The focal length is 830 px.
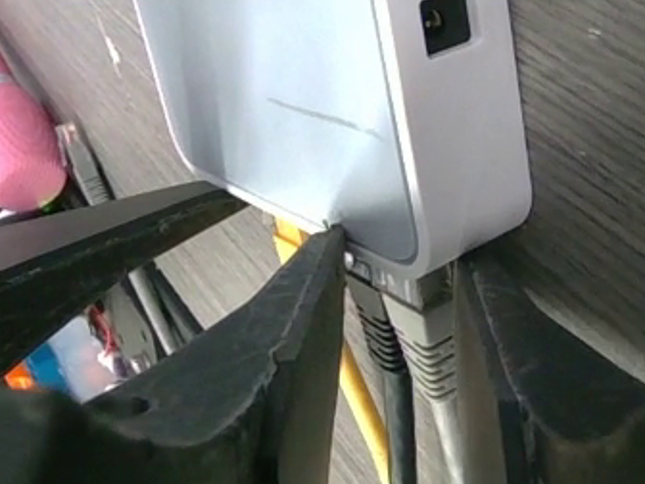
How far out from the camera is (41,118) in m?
0.430

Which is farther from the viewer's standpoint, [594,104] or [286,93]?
[286,93]

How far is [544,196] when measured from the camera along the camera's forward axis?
5.11 inches

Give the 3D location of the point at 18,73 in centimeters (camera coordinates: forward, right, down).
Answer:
(46.8, -16.5, -9.3)

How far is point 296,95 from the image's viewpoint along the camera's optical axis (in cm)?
13.9

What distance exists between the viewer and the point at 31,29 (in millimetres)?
403

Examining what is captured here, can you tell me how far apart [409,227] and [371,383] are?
0.100 m

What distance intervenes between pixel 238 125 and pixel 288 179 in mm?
18

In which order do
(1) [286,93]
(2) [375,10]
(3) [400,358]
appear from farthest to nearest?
1. (3) [400,358]
2. (1) [286,93]
3. (2) [375,10]

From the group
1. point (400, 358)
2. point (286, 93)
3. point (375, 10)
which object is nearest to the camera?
point (375, 10)

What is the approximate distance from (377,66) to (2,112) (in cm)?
34.8

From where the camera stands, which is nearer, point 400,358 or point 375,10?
point 375,10

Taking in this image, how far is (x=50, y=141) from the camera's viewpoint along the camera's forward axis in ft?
1.385

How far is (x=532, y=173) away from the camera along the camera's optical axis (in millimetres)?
128

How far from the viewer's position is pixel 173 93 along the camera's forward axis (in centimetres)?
19.1

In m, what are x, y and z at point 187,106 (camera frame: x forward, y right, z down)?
(0.186, -0.029, -0.030)

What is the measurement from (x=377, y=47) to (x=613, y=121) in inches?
1.36

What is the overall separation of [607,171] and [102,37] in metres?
0.235

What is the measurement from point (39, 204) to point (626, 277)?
0.353 m

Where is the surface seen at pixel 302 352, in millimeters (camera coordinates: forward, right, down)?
(97, -2, 12)

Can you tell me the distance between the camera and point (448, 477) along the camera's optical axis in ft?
0.653

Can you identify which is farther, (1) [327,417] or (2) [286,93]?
(2) [286,93]

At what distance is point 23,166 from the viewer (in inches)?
16.12
